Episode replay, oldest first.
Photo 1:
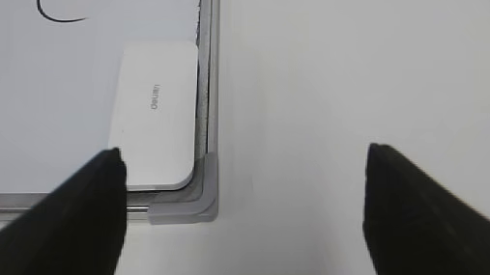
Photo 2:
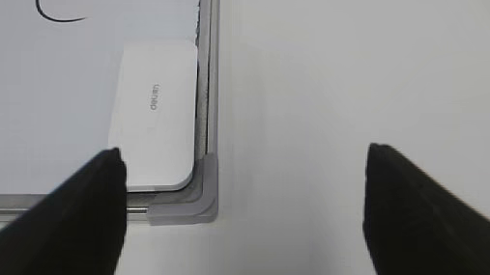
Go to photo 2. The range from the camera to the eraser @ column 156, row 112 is 0.35m.
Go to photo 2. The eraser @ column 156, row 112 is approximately 0.06m in width.
